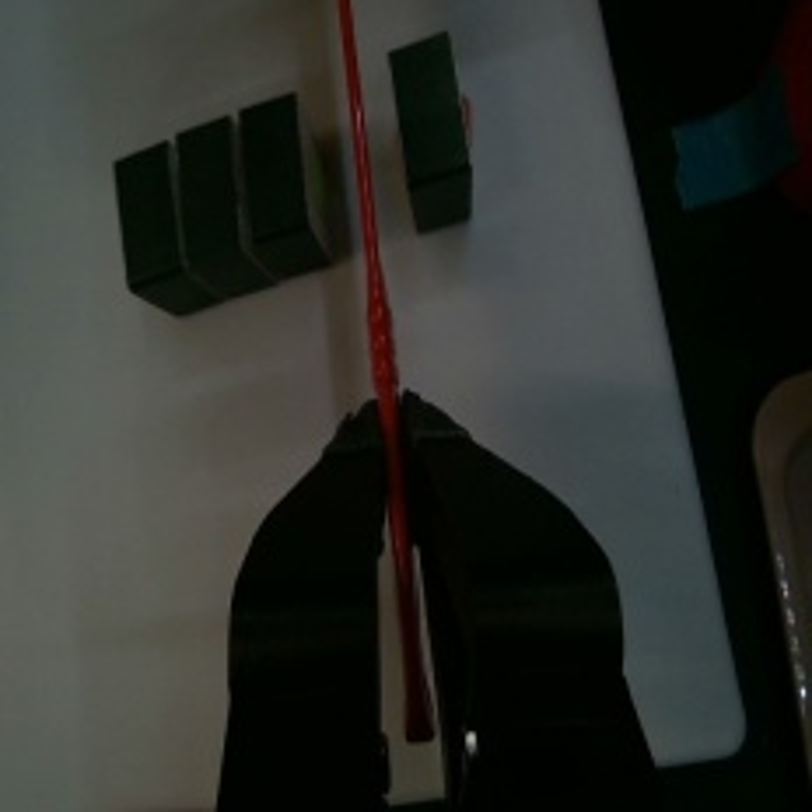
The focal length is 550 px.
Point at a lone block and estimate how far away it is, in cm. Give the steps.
Location: (428, 134)
Opposite edges: (404, 137), (463, 128)
Span in the image = sqrt((463 - 404)**2 + (137 - 128)**2) = 60 px
Actual span ~ 1.8 cm
Depth = focal length * actual span / span in the image = 550 * 1.8 / 60 = 16.5 cm
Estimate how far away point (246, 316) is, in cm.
21.8
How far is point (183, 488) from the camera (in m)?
0.216
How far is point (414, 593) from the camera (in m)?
0.107
